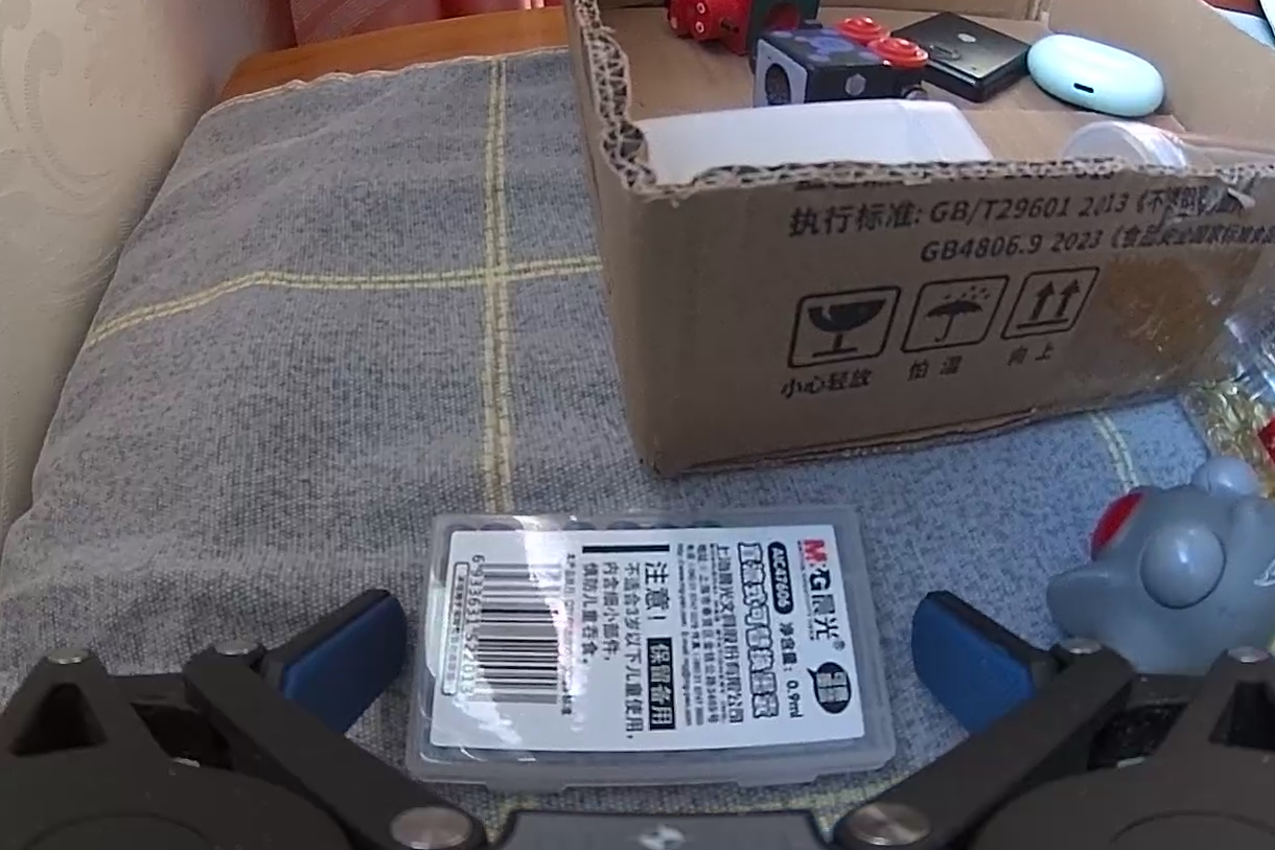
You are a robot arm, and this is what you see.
### Estimate depth: the white barcode label located at 607,638.
about 14.4 cm

### Let me know the length of the white barcode label located at 607,638.
about 8.2 cm

